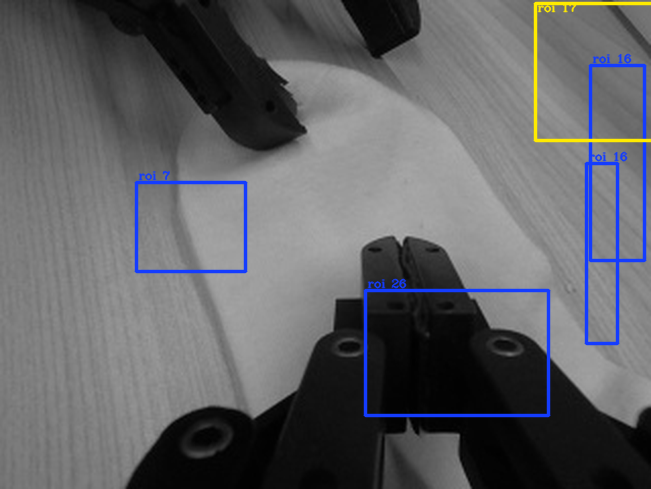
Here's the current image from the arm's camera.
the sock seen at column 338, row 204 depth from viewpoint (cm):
11.4
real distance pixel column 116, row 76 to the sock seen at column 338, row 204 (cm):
9.9
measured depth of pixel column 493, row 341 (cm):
6.4
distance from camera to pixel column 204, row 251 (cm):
11.2
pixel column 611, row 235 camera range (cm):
12.3
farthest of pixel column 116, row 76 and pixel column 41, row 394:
pixel column 116, row 76
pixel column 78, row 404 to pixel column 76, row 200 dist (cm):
5.8
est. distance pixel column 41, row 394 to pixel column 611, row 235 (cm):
15.3
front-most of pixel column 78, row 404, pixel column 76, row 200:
pixel column 78, row 404
